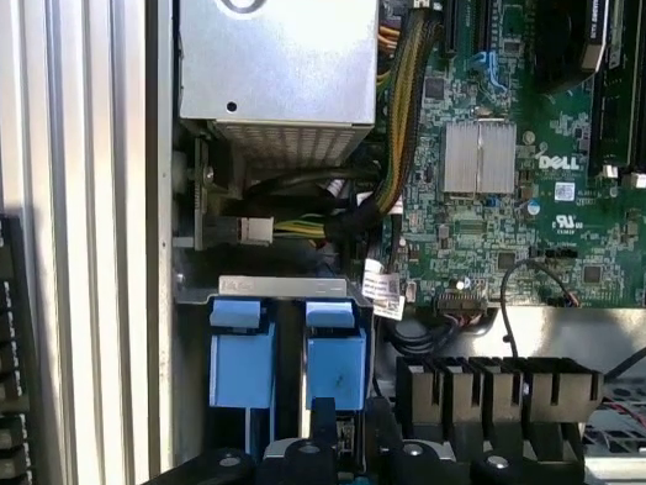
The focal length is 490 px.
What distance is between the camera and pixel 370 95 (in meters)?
0.158

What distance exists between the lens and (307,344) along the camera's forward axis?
17.2 cm

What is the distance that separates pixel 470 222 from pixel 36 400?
0.310m

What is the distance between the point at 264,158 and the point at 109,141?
0.147 m

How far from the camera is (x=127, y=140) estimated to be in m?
0.321

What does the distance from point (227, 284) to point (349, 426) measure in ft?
0.227

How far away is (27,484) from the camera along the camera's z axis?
0.298 metres

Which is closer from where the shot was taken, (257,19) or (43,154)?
(257,19)

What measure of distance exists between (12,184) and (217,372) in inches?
9.40

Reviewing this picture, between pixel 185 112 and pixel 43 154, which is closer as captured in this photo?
pixel 185 112

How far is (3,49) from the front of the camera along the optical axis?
31.2cm

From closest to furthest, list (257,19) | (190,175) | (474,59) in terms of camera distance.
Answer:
(257,19), (190,175), (474,59)

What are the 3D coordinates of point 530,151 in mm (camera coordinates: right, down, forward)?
(132, -58, 312)

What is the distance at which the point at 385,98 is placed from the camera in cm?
28.7

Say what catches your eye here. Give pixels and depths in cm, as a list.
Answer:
- disk (334, 363): 17.0 cm

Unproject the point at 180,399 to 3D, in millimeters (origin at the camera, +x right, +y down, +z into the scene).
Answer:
(-50, 55, 167)

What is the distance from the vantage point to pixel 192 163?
0.182 m

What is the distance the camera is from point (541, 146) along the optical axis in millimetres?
312
